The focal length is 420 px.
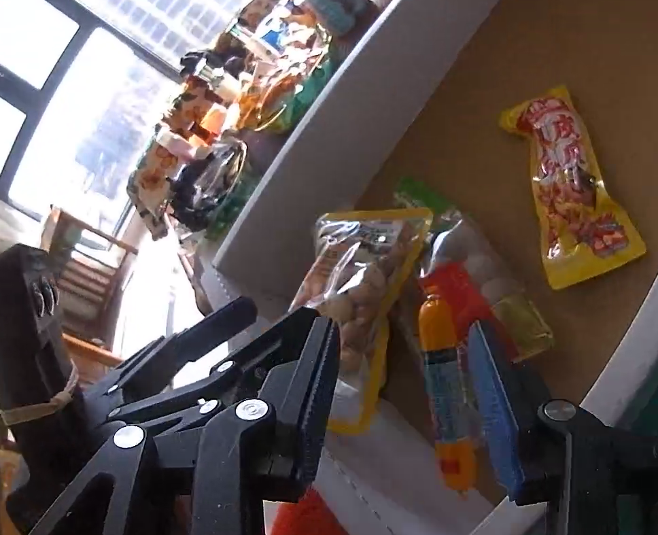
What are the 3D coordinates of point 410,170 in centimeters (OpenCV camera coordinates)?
(7.3, -8.7, 36.7)

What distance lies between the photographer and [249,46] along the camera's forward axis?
79.9 centimetres

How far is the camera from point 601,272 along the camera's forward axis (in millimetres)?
210

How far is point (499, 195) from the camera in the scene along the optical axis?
29.0 centimetres

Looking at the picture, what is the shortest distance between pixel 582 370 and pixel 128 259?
313.1 cm

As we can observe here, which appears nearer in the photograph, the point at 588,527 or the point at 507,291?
the point at 588,527

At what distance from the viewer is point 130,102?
239.9 centimetres

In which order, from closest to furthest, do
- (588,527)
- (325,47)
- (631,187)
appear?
1. (588,527)
2. (631,187)
3. (325,47)

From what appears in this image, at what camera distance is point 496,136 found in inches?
12.19

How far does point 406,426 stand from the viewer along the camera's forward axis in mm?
275

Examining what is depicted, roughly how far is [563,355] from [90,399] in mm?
246

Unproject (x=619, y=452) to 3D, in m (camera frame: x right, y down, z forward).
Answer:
(0.054, 0.039, 0.062)

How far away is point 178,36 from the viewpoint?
2.210 m

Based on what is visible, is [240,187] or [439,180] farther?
[240,187]

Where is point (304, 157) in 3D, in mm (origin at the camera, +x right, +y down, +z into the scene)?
(-23, -96, 362)

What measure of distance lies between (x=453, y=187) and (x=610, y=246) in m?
0.144

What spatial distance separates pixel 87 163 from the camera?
2.491m

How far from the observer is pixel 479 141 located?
321 millimetres

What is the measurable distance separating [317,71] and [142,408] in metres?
0.609

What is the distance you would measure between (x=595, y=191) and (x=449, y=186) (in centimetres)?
12.7

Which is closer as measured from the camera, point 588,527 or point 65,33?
point 588,527

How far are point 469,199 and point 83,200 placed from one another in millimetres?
3002

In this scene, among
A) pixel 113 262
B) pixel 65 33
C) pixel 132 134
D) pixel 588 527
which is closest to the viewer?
pixel 588 527
